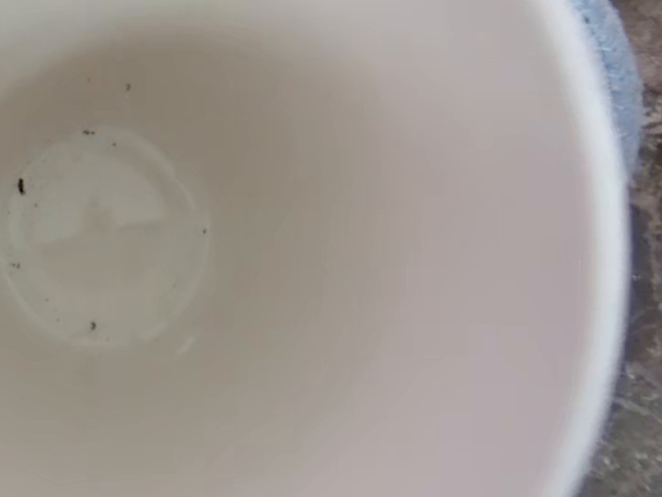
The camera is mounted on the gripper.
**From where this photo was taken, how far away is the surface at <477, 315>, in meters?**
0.071 m.

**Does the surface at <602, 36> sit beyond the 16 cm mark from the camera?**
yes

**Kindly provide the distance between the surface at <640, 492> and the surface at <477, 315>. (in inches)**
Straight line: 7.9 in.

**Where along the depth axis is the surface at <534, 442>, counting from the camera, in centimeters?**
Approximately 6.2 cm.

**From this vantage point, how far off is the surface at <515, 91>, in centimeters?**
Maybe 6.3 cm.

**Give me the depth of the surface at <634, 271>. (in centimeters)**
That's 24.0 cm.

